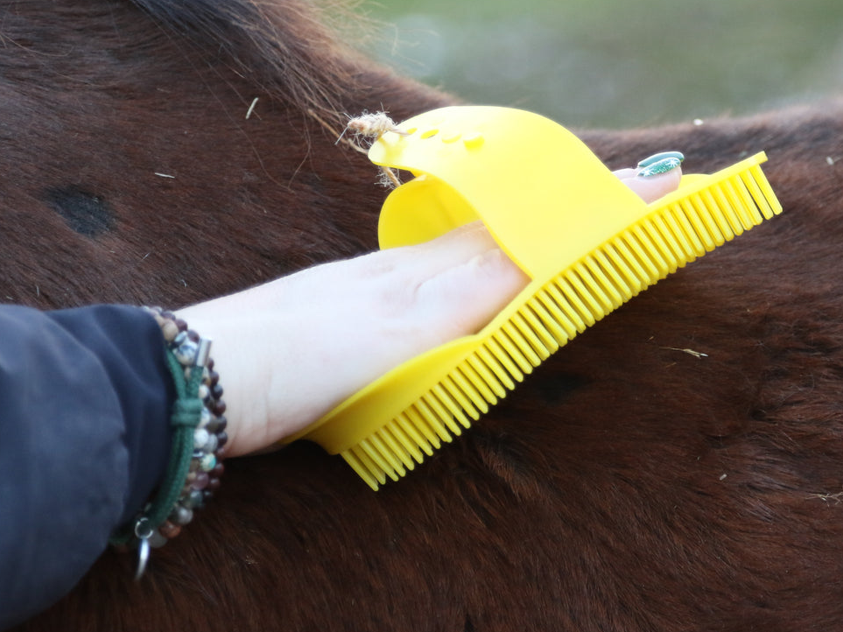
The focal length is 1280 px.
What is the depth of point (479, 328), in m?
0.391
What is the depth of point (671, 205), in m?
0.398
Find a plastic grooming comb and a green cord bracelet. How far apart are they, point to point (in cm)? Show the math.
Plastic grooming comb: at (542, 240), depth: about 38.6 cm
Green cord bracelet: at (186, 442), depth: about 35.1 cm
Offset across the image: about 11.2 cm
Depth offset = 38.6 - 35.1 = 3.5 cm
Straight-line distance = sqrt(offset across the image^2 + depth offset^2) = sqrt(11.2^2 + 3.5^2) = 11.7 cm
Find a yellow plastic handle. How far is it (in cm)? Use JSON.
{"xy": [502, 185], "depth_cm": 38.8}
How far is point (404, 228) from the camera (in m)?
0.430
